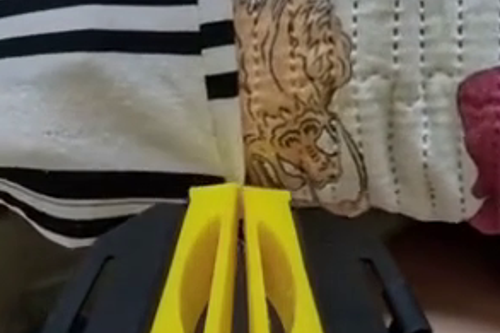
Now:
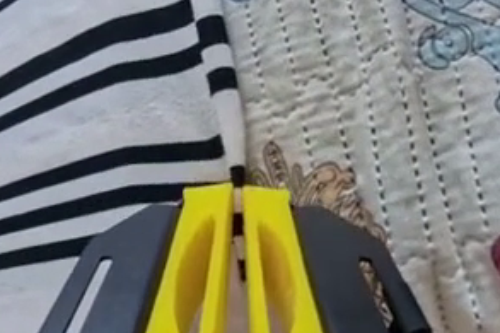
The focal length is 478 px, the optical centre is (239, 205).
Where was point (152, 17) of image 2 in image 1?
out of view
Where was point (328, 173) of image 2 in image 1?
out of view
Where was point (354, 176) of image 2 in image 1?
out of view
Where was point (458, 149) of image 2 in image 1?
out of view
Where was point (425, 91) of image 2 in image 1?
out of view
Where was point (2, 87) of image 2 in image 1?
out of view
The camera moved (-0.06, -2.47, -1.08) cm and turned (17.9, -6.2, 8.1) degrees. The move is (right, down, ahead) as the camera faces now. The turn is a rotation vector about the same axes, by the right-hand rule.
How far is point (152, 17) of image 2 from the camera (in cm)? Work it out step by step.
In image 1: out of view, so can't triangulate
Depth by eye ~ 26.1 cm
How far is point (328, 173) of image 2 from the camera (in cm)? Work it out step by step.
In image 1: out of view, so can't triangulate
Depth by eye ~ 22.2 cm
